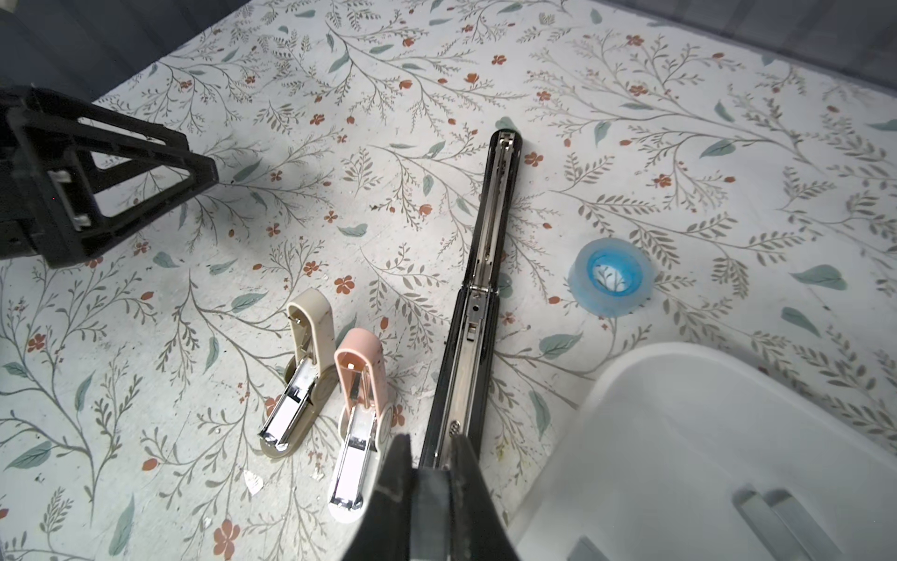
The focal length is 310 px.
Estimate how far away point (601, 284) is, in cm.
23.5
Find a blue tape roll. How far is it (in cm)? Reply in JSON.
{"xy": [612, 271], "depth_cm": 23.8}
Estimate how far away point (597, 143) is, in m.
0.291
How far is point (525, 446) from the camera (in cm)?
19.8
